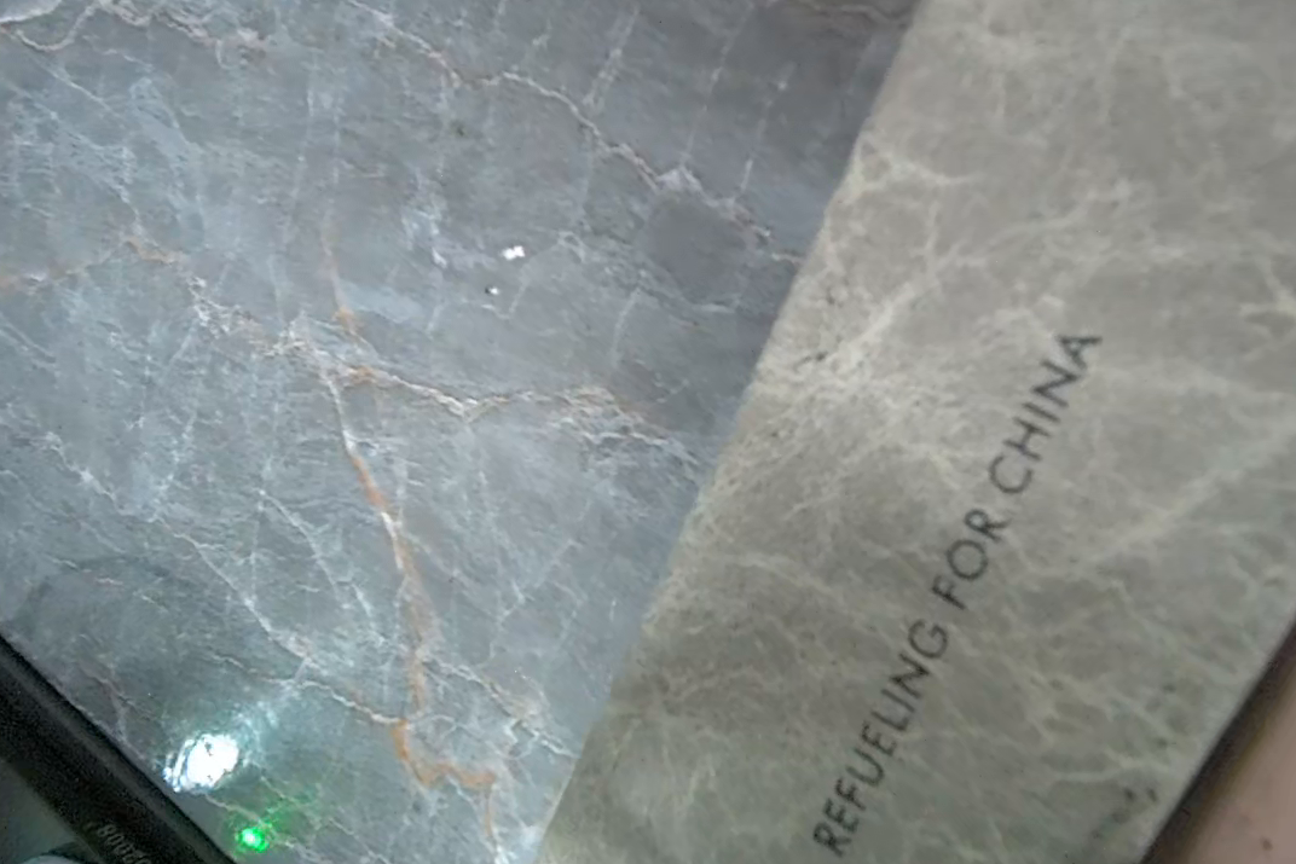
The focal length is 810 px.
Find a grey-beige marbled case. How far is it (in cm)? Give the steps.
Pixel: (1230, 139)
Edge pixels: (761, 363), (1269, 655)
Span in the image = √((1269 − 761)² + (655 − 363)²) = 586 px
Actual span ≈ 6.4 cm
Depth = focal length × actual span / span in the image = 810 × 6.4 / 586 = 8.8 cm
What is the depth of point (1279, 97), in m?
0.082
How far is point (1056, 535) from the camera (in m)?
0.092
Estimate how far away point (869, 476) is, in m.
0.098
